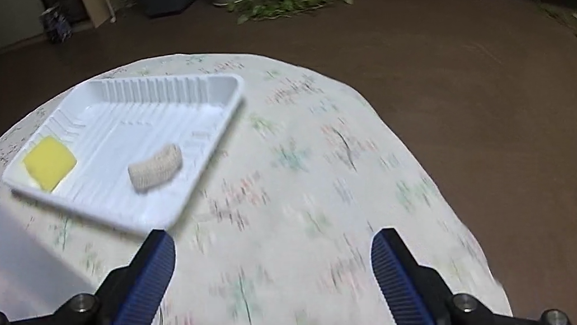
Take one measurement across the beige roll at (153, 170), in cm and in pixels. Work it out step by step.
True span ≈ 5.4 cm
Edges: (131, 183), (182, 155)
Span in pixels = √((182 - 131)² + (183 - 155)²) = 58 px
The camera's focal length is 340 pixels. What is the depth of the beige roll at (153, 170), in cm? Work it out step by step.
Depth = focal length × true span / span in pixels = 340 × 5.4 / 58 = 31.7 cm
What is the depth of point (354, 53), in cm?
127.4
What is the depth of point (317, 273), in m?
0.226
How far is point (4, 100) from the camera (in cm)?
180.7
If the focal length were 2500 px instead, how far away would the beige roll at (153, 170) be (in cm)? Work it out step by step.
Depth = focal length × true span / span in pixels = 2500 × 5.4 / 58 = 232.8 cm
